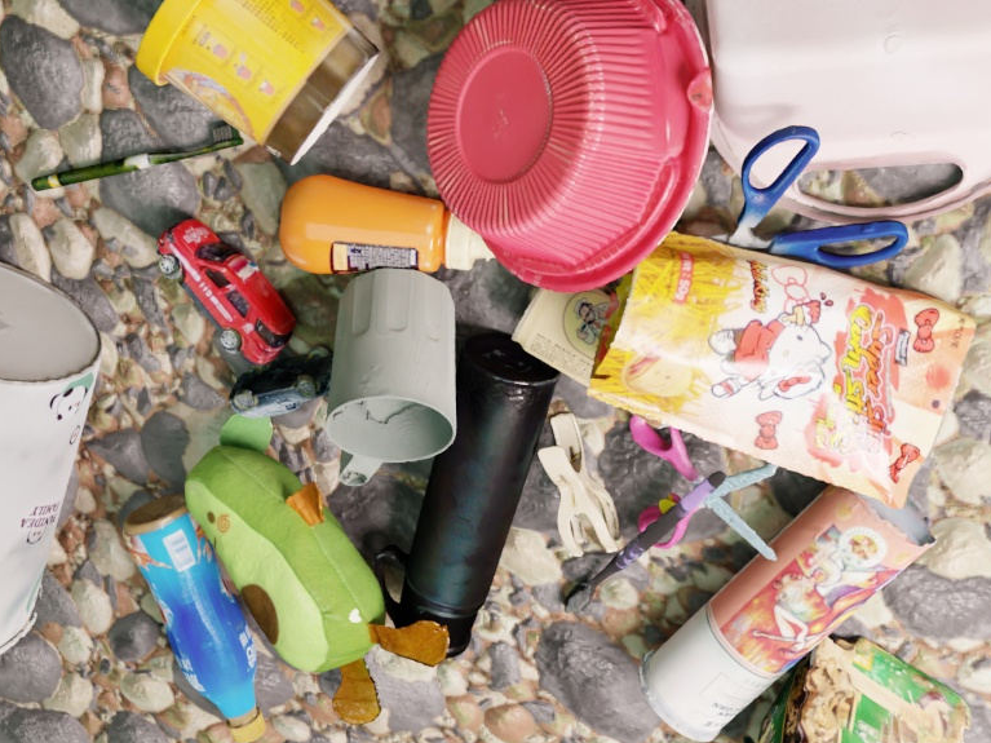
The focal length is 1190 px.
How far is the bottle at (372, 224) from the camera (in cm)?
79.1
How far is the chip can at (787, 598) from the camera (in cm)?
78.8
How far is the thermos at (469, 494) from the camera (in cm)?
84.6
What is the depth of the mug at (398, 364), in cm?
79.6
